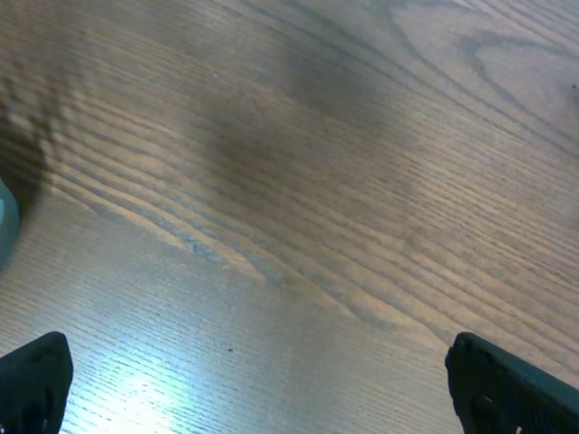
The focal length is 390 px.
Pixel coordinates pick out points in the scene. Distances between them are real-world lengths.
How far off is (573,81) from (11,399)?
45.2 centimetres

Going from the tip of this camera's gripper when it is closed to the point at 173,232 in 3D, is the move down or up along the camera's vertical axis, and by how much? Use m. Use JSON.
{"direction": "up", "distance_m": 0.023}

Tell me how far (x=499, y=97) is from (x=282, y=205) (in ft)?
0.702

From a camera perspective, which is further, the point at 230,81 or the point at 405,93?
the point at 405,93

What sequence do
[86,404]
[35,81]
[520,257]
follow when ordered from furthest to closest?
[520,257] > [35,81] > [86,404]

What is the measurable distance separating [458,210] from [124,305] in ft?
0.887

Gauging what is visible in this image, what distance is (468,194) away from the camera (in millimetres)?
333

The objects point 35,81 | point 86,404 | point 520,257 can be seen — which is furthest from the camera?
point 520,257

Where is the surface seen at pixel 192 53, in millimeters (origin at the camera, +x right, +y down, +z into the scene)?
(-78, -130, 306)

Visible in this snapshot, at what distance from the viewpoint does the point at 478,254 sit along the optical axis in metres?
0.328

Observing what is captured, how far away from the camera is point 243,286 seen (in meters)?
0.289

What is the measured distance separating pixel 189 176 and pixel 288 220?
0.270 ft

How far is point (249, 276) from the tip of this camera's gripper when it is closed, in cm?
19.8

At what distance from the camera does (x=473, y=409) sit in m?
0.086

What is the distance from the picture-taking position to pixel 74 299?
265 mm

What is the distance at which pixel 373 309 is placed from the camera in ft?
1.002

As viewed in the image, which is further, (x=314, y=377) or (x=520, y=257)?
(x=520, y=257)

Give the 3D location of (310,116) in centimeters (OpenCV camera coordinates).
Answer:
(1.6, -8.1, 31.7)

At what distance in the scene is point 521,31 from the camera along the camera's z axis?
0.364m

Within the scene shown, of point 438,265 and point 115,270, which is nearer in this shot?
point 115,270

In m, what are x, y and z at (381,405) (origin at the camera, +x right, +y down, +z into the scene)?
(0.068, 0.141, 0.297)

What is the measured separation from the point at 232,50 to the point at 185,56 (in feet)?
0.125

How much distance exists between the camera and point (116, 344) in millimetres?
267

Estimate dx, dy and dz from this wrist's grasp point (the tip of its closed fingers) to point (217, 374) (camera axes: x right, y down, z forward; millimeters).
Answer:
(-43, 79, 182)

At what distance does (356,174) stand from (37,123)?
0.247 m

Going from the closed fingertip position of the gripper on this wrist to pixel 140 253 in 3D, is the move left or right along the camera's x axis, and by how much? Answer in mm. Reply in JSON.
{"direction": "left", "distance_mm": 100}

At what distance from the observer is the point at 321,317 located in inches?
11.69
